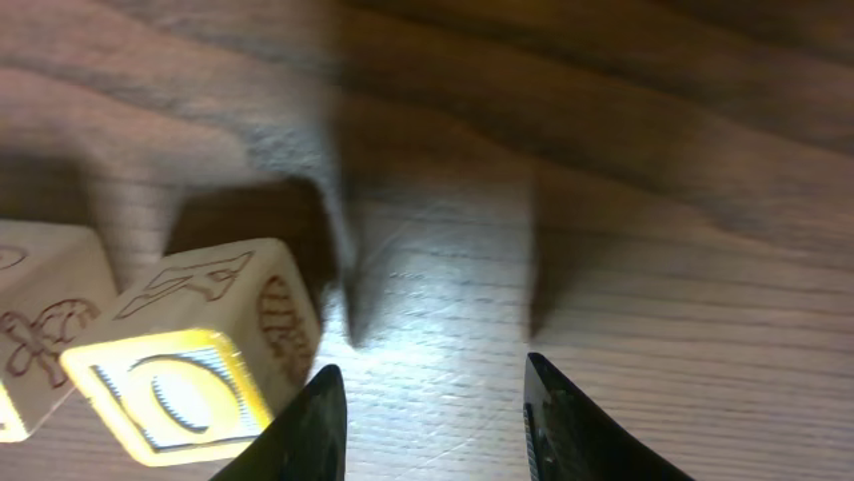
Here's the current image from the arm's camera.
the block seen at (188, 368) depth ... 7.0 cm.
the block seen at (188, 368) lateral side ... Left.
